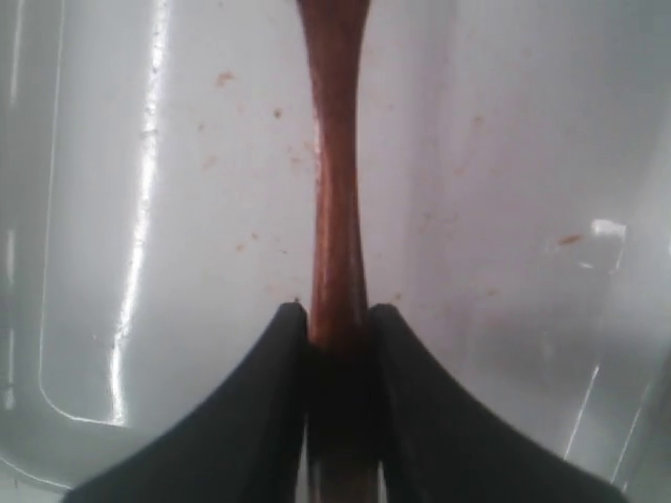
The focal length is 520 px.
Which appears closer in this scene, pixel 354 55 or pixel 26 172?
pixel 354 55

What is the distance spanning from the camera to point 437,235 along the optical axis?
5.88 inches

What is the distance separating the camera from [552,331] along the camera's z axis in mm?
151

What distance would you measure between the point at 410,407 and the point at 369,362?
26 millimetres

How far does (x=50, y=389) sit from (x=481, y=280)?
0.138m

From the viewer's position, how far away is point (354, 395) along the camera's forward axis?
102 millimetres

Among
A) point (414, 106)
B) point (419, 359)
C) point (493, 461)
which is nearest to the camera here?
point (493, 461)

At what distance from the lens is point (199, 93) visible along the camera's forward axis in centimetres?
14.7

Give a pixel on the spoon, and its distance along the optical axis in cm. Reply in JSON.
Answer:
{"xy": [336, 189], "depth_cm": 10.0}

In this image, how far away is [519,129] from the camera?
144 mm

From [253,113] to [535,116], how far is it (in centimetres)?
7.8

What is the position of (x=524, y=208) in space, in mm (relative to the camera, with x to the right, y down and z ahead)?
(54, -5, 147)

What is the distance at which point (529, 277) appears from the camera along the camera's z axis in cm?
15.0

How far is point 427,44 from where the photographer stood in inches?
5.56

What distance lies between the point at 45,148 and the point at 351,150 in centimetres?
10.1

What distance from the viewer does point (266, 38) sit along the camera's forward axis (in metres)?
0.144

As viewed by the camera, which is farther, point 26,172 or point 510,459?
point 26,172

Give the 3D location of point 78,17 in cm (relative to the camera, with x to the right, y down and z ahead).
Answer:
(-7.2, -5.9, 14.6)
